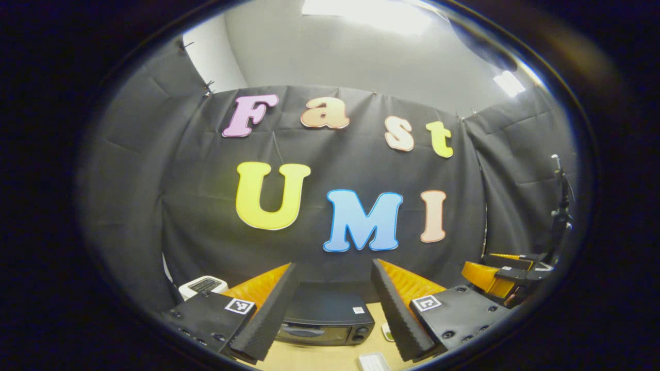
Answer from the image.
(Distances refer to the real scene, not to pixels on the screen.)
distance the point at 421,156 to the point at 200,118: 143.2 centimeters
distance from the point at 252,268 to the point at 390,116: 121.0 centimeters
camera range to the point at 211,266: 60.6 centimeters
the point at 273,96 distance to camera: 83.6 centimeters
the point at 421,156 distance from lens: 83.0 centimeters
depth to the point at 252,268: 63.7 centimeters
